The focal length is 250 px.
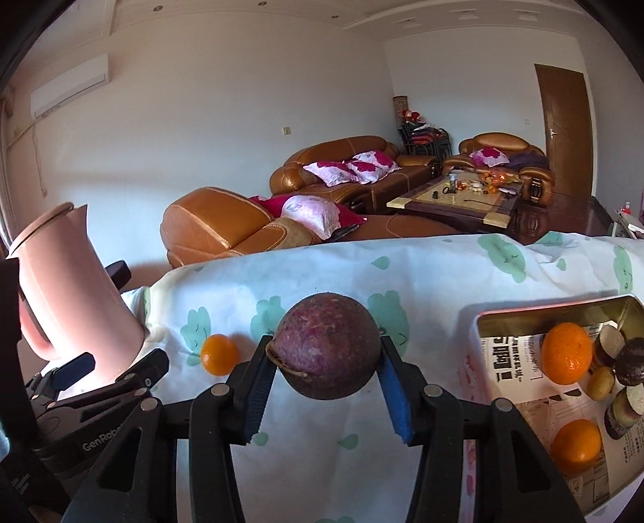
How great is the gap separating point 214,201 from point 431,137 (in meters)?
3.385

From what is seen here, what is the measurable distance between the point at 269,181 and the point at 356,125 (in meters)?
1.658

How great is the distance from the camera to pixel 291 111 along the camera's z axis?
246.4 centimetres

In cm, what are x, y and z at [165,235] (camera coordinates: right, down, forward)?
(-108.6, -20.0, 148.9)

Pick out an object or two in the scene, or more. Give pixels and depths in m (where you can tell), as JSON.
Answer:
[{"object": "coffee table", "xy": [455, 200], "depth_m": 1.382}, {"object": "small kiwi", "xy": [601, 382]}, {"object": "metal tin", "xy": [537, 318], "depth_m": 0.128}, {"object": "round purple passion fruit", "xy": [328, 343], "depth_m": 0.091}, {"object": "cloth-covered table", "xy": [362, 274], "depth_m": 0.193}]

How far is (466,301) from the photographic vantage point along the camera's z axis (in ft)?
0.533

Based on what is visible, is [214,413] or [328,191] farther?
[328,191]

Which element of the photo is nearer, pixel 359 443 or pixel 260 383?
pixel 260 383

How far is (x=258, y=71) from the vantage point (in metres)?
2.044

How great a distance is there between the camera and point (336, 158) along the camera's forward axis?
2.623 m

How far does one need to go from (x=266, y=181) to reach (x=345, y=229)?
4.939 feet

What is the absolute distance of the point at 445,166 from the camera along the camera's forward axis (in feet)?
9.516

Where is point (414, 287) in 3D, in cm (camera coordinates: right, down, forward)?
(7.1, 1.9, 18.1)

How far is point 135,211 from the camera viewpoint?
1.633 meters

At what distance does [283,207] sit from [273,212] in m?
0.065

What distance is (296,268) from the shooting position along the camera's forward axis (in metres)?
0.220

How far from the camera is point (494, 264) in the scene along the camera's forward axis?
0.161m
